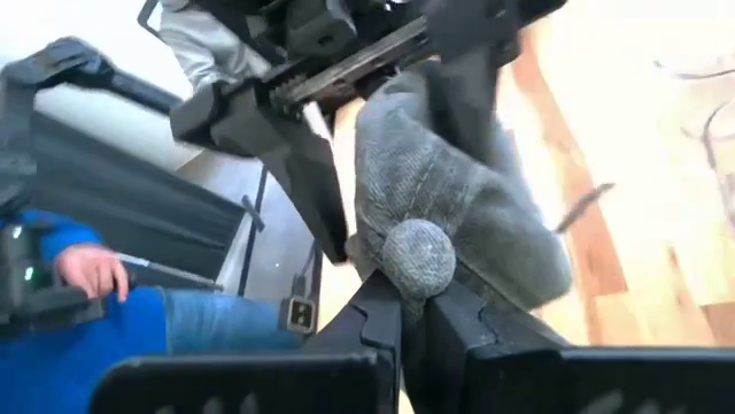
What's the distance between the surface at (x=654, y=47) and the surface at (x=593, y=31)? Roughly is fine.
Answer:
approximately 8cm
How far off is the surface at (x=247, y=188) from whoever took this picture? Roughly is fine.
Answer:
approximately 302cm
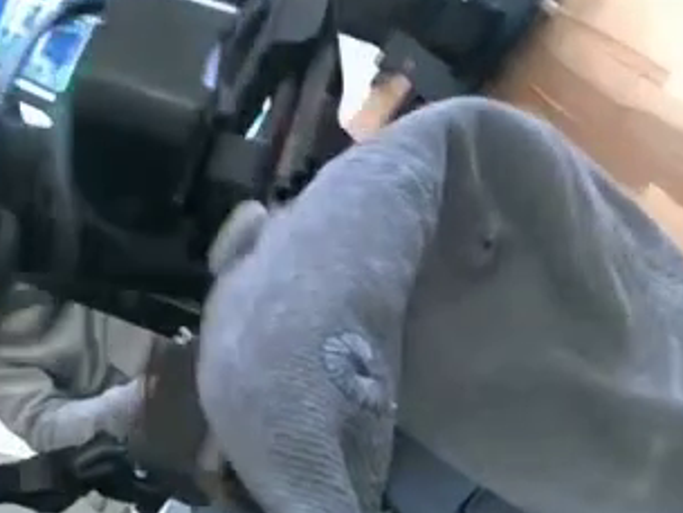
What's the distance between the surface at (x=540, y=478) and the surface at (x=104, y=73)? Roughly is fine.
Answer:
approximately 14cm
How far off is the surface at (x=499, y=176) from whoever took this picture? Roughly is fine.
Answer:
approximately 14cm
